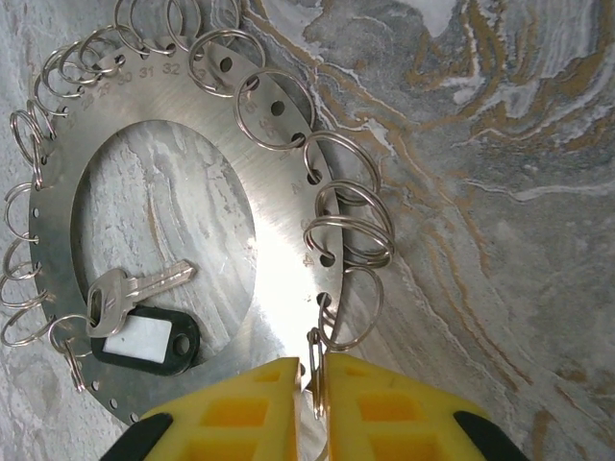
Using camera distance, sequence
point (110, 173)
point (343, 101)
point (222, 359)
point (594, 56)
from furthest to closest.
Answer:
point (110, 173) → point (222, 359) → point (343, 101) → point (594, 56)

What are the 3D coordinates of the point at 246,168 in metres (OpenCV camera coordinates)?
(-0.019, -0.019, 0.117)

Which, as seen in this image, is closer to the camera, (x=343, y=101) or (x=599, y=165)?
(x=599, y=165)

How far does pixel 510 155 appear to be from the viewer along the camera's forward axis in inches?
3.37

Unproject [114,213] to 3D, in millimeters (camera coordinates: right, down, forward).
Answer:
(-75, -7, 145)

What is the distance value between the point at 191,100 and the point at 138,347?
0.287 feet

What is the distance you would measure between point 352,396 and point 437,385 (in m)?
0.04

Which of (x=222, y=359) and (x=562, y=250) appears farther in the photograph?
(x=222, y=359)

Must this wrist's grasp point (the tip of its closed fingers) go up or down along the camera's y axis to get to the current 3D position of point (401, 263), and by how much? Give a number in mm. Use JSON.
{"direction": "up", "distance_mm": 27}

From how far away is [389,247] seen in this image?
99mm

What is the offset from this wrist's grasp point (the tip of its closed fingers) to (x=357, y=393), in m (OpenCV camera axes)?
(0.008, -0.005, -0.023)

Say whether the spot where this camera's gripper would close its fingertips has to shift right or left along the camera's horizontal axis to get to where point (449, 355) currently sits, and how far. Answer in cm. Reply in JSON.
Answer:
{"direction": "right", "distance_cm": 3.4}

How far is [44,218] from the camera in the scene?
6.18 inches

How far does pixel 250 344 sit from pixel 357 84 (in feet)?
0.27

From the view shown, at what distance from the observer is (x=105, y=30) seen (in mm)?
142

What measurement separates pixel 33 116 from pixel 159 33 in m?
0.07

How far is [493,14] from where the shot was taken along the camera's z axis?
86 millimetres

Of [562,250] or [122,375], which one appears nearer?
[562,250]

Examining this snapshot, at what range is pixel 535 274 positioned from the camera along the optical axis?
0.08 metres

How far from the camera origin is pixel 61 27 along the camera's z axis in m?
0.15

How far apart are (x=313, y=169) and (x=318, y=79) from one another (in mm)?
25

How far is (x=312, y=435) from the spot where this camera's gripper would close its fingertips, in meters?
0.03

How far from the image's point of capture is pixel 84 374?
0.15m

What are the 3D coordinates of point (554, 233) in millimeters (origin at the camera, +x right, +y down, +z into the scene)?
(55, 1, 82)

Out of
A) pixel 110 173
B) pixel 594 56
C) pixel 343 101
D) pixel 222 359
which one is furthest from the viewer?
pixel 110 173

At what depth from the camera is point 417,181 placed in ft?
0.31

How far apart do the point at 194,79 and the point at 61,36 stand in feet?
0.26
